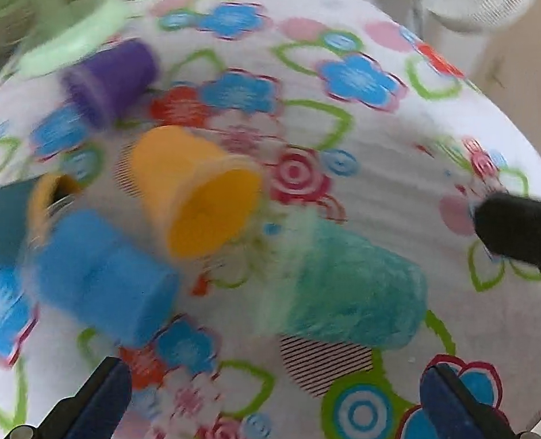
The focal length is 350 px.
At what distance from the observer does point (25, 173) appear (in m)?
0.277

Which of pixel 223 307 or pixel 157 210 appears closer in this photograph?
pixel 157 210

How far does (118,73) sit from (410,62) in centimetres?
28.2

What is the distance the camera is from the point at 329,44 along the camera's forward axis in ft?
1.106

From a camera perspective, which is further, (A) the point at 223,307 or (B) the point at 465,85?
(B) the point at 465,85

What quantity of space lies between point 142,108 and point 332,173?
182 mm

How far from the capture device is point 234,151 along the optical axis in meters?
0.272

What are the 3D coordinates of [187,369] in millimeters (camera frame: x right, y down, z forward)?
(-51, 92, 199)

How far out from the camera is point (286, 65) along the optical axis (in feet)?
1.050

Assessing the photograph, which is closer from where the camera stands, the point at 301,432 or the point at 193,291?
the point at 301,432

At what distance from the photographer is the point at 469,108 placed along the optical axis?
0.296 metres

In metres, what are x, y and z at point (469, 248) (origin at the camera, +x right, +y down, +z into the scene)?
(0.147, 0.018, 0.230)

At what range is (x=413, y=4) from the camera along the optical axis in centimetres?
59.7

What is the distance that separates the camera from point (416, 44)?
34.4 cm

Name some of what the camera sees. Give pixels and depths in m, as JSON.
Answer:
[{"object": "blue cup", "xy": [103, 274], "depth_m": 0.169}, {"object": "flowered tablecloth", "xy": [385, 181], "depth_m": 0.256}, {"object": "yellow cup", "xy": [195, 199], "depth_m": 0.187}, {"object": "purple cup", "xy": [112, 81], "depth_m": 0.252}, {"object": "teal-green cup", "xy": [350, 291], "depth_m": 0.157}, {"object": "dark teal cup", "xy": [0, 221], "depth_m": 0.195}]

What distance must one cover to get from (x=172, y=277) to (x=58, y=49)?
14.22 inches

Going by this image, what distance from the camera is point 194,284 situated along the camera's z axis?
22.4 cm

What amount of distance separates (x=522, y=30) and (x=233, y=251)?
1.275 metres
